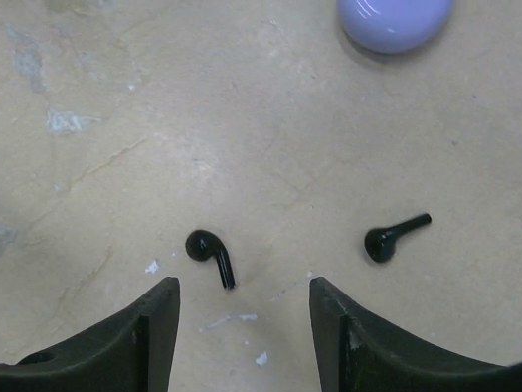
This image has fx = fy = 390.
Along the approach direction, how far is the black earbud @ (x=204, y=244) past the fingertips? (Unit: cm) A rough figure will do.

3 cm.

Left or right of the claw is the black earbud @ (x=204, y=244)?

Left.

